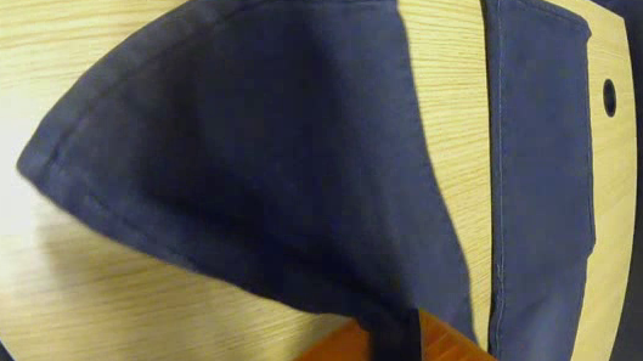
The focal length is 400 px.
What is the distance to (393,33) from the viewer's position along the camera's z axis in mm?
237

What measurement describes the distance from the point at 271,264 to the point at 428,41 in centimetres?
19.9

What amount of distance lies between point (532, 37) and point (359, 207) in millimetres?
270

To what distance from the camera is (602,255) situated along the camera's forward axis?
0.48m

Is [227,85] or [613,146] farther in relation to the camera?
[613,146]

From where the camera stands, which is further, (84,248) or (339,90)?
(339,90)

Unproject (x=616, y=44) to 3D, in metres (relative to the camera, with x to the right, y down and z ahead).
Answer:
(0.490, -0.261, 0.479)

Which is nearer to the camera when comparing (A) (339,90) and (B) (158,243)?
(B) (158,243)

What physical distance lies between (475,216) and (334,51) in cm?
18.8

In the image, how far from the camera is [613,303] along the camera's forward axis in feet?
1.85

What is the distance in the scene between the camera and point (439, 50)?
261 mm

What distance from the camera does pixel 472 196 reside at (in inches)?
11.54

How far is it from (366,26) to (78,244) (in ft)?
0.71

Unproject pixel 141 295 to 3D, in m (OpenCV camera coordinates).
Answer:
(-0.096, 0.068, 0.180)

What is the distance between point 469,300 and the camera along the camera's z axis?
0.30 meters

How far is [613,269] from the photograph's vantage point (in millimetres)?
526

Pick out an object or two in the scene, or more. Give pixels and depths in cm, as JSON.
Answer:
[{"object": "legs", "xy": [254, 135], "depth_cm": 19.2}]

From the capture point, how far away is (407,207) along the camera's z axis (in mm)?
253
